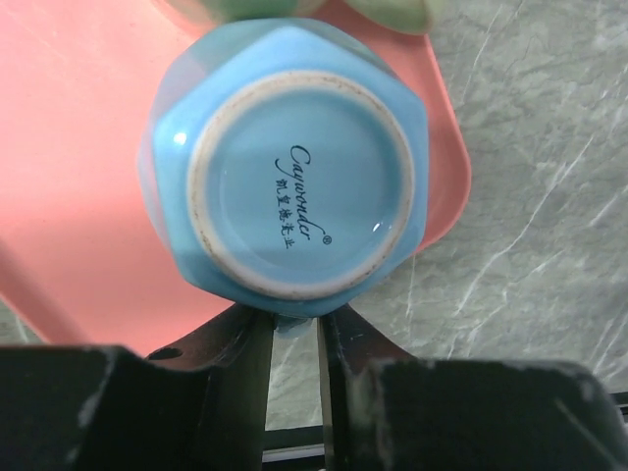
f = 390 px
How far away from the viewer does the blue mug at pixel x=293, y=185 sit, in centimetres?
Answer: Around 9.1 cm
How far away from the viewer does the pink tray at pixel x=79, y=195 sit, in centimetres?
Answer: Around 17.0 cm
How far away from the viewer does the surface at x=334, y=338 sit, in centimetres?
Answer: Around 8.7 cm
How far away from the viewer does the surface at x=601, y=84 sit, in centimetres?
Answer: Around 21.4 cm
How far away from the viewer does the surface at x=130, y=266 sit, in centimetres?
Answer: Around 18.5 cm
